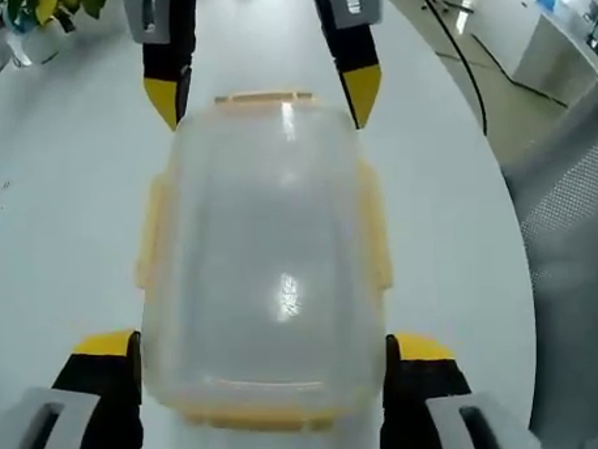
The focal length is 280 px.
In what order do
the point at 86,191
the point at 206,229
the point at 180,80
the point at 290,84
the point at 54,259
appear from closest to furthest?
1. the point at 180,80
2. the point at 206,229
3. the point at 54,259
4. the point at 86,191
5. the point at 290,84

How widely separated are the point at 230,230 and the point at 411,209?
0.474 feet

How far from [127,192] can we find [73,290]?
0.339ft

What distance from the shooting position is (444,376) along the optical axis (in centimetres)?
7.1

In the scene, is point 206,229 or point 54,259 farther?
point 54,259

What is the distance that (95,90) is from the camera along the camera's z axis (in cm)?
27.6

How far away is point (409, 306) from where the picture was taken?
0.603 feet

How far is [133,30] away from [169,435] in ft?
0.84

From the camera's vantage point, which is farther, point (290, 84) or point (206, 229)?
point (290, 84)

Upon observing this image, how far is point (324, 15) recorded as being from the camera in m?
0.10

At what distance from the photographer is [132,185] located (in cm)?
21.5

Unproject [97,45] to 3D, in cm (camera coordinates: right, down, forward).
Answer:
(-37.9, -34.5, 33.9)

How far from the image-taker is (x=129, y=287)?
180 mm

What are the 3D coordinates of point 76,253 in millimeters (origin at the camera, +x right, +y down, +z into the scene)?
(-197, 30, 187)

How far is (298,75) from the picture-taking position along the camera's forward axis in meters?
0.28

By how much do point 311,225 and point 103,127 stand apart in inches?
10.60

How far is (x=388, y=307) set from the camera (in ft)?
0.60

